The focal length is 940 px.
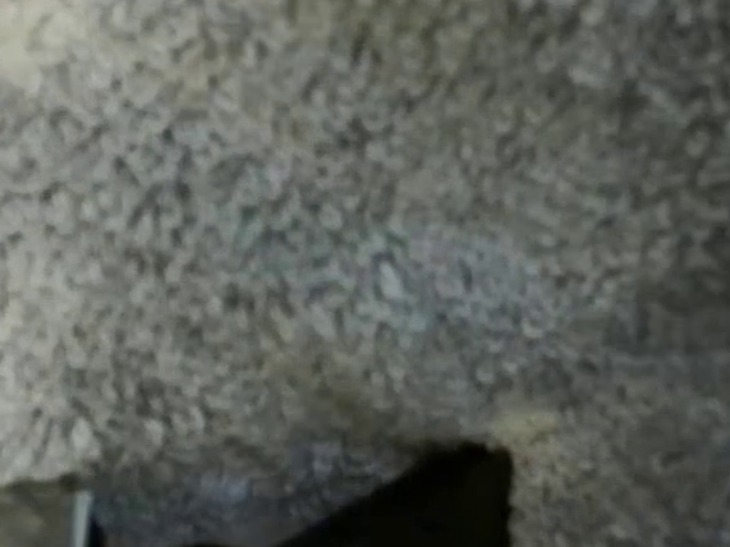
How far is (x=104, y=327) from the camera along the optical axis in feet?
0.399

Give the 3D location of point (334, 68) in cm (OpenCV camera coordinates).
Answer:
(-0.3, -2.2, 10.4)

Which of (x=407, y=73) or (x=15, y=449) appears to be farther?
(x=15, y=449)

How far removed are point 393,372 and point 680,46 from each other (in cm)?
5.4

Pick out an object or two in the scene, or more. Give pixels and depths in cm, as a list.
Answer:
- folded grey towel (483, 206): 10.9 cm

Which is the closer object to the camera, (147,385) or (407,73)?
(407,73)

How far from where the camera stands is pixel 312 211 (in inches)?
4.41

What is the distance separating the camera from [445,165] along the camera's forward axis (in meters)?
0.108

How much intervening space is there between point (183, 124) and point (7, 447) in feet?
0.172

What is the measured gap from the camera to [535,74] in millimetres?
101

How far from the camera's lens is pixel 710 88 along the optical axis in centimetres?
9.7

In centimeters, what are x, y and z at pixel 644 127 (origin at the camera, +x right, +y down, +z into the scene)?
(3.1, -1.6, 10.1)

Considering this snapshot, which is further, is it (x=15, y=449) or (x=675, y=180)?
(x=15, y=449)

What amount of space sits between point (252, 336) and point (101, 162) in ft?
0.088

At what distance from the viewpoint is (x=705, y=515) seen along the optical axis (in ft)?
0.393

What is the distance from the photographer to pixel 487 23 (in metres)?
0.098

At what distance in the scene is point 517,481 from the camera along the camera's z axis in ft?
0.418
